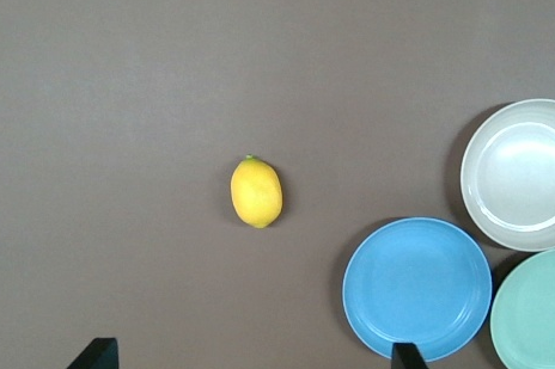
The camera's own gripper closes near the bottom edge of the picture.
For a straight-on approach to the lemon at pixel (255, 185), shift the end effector 2.6 centimeters to the left and 3.3 centimeters up.
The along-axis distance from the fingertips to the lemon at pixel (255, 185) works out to 40.1 centimeters.
